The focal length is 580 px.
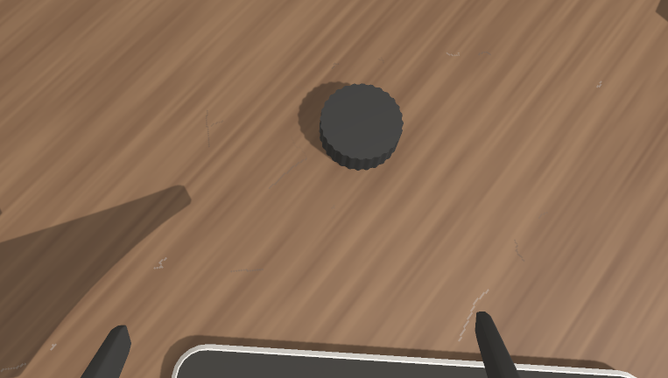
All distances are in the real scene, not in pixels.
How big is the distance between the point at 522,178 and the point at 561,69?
5.2 cm

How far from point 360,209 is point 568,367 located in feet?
0.298

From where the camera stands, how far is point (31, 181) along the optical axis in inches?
8.30

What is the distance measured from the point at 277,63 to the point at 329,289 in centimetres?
9.2

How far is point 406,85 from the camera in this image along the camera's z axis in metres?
0.231

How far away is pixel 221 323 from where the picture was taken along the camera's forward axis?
198mm

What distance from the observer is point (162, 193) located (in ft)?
0.695

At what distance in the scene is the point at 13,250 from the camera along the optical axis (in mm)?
203

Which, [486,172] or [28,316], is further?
[486,172]

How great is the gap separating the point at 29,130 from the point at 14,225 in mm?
37

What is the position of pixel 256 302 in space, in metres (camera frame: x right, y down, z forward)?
(-0.027, 0.040, 0.201)

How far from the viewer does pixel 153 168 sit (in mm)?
215

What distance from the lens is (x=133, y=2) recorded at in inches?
9.31

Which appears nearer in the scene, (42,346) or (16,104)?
(42,346)

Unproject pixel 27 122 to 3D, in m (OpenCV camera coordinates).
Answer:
(-0.116, -0.025, 0.218)

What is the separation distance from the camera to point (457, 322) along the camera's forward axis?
202mm
